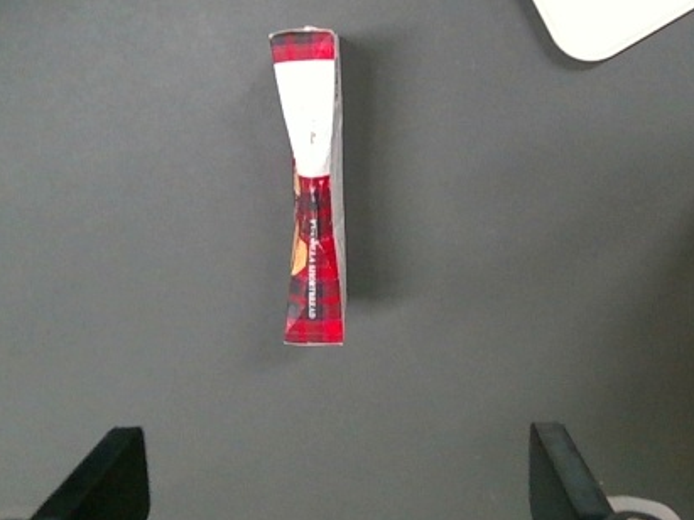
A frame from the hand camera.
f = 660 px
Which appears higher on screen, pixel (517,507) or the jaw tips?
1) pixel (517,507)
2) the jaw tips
2

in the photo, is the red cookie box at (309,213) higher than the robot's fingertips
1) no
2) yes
2

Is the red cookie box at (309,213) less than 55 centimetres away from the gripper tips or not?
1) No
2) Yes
2

